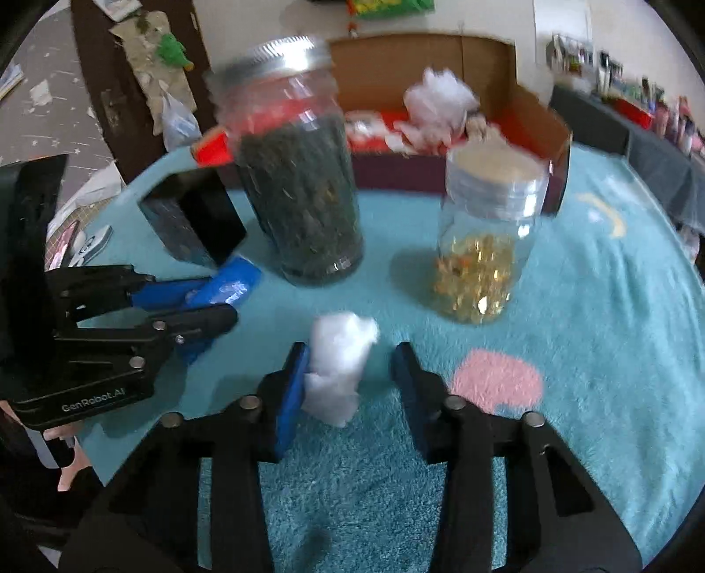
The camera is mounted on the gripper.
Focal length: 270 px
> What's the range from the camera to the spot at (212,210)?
About 6.6 in.
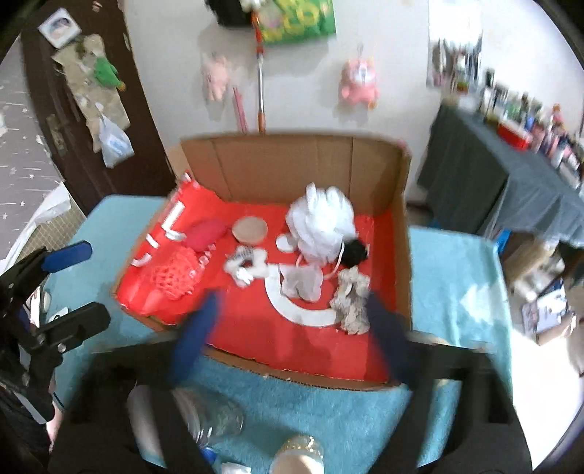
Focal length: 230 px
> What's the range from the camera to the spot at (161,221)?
About 12.8 in.
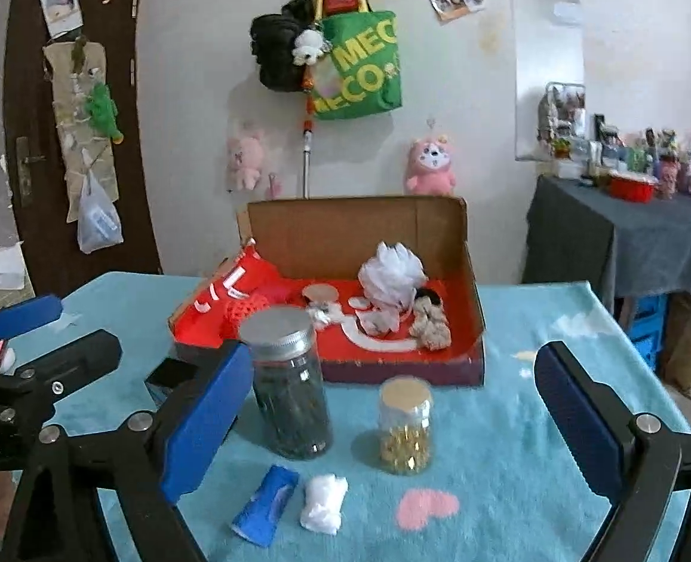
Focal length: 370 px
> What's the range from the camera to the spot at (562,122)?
About 45.2 in.
